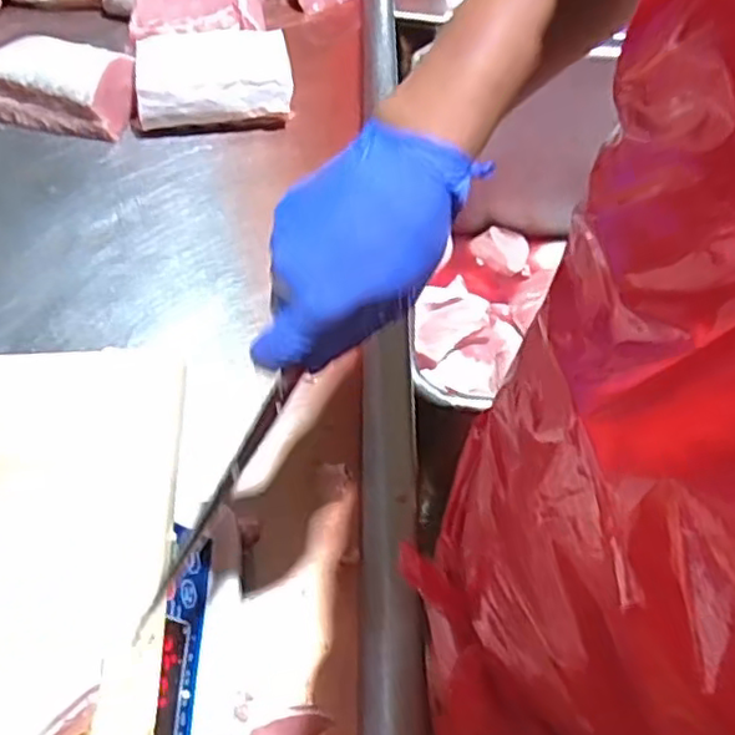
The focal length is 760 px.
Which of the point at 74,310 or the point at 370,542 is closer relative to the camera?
the point at 370,542

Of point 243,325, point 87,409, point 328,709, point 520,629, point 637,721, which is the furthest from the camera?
point 243,325

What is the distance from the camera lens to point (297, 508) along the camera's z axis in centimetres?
61.2

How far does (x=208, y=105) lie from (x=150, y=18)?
0.154 m

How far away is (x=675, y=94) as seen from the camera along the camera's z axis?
0.732 feet

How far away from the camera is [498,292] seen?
56.02 inches

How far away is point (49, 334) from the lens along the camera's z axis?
0.707 metres

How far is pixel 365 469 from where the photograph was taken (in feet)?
2.042

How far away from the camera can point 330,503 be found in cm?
61.6

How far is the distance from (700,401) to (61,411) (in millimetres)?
372

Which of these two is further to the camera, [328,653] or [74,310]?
[74,310]

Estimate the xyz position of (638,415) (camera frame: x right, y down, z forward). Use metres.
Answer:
(0.076, 0.013, 0.218)

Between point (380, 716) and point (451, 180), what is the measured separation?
1.171 feet

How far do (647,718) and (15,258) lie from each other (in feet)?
2.340

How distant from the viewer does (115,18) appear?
1.018 metres

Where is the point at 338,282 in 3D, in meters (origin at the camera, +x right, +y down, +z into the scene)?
(-0.014, -0.041, 0.362)

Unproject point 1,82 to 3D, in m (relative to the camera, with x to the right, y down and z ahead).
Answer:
(-0.427, -0.332, 0.862)

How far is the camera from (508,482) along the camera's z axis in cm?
33.3

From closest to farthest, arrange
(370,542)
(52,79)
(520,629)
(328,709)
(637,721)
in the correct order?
(637,721) → (520,629) → (328,709) → (370,542) → (52,79)

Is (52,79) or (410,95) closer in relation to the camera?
(410,95)

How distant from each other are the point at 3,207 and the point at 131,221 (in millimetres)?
144

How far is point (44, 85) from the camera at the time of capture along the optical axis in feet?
2.800

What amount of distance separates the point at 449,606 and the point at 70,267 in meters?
0.558
